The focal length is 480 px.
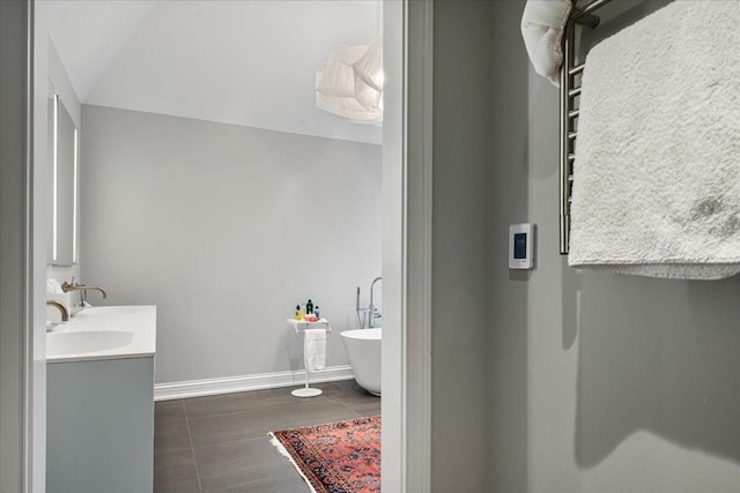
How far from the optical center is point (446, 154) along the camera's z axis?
1.28 m

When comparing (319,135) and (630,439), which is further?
(319,135)

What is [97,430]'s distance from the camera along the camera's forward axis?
5.69ft

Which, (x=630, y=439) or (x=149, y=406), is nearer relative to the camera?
(x=630, y=439)

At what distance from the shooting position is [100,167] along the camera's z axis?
3.53m

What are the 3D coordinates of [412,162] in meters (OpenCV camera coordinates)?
(0.11, -0.22, 1.23)

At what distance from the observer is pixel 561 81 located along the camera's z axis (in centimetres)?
103

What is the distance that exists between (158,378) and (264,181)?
1.77m

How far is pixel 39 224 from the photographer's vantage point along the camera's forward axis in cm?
99

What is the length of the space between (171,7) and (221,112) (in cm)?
88

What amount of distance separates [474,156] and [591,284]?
47cm

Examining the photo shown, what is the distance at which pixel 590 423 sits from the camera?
3.44 feet

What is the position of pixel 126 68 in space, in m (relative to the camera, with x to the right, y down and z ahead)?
(-1.73, -1.27, 3.40)

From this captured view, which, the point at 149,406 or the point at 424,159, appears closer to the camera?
the point at 424,159

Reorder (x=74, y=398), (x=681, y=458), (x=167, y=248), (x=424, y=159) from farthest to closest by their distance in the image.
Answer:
1. (x=167, y=248)
2. (x=74, y=398)
3. (x=424, y=159)
4. (x=681, y=458)

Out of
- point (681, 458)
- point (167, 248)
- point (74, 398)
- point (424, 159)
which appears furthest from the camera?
point (167, 248)

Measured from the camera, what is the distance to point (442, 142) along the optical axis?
127cm

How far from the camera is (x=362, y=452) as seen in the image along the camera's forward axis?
2715 mm

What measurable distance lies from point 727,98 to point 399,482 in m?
1.09

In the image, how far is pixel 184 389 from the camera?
376 centimetres

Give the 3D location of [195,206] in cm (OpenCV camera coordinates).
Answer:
(-139, -32, 382)

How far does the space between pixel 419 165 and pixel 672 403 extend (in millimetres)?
750

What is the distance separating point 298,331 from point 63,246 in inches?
75.9
